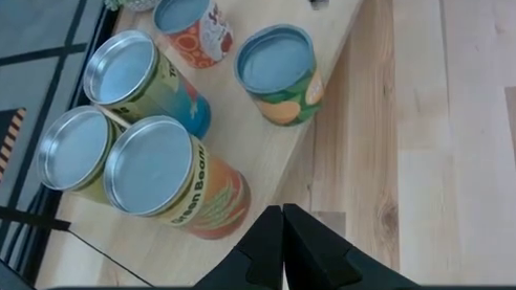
the blue-grey-topped can at pixel (279, 77) aperture needed (cm) ... 6
length of the blue-grey-topped can at pixel (279, 77) (cm) ... 8
